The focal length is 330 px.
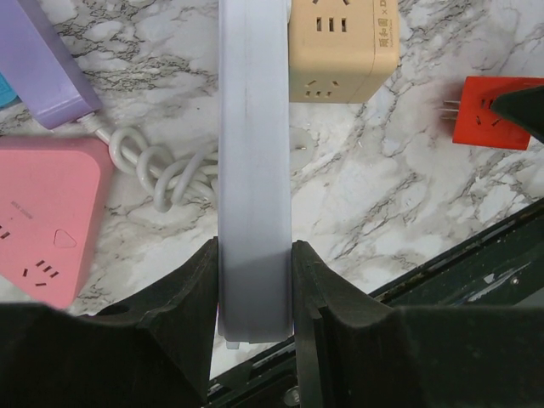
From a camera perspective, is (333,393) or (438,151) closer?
(333,393)

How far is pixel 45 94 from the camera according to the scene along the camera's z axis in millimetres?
197

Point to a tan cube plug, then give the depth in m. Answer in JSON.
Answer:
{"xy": [342, 47], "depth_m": 0.172}

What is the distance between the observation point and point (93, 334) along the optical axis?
0.041 metres

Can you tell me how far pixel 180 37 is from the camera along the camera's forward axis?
251mm

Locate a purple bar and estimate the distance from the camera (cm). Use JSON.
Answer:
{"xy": [42, 64], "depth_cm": 19.2}

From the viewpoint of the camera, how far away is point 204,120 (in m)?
0.275

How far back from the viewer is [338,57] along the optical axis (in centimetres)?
17.2

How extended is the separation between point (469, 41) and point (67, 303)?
0.431 meters

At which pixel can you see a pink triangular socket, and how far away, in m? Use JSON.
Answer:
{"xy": [47, 217], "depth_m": 0.225}

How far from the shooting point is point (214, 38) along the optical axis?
0.258 meters

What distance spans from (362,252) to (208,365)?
0.919 ft

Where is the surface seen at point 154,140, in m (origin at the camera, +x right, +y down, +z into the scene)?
(-0.097, -0.054, 0.268)

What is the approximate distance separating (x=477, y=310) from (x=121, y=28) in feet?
0.919

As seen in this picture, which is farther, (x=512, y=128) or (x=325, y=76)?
(x=512, y=128)

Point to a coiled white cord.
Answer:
(161,174)

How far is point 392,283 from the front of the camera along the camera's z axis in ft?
1.300

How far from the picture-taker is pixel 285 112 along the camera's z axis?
0.142m

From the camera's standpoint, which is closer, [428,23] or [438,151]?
[428,23]

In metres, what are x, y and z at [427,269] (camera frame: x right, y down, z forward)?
(0.187, 0.075, 0.406)

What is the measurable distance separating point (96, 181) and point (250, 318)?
0.152 meters
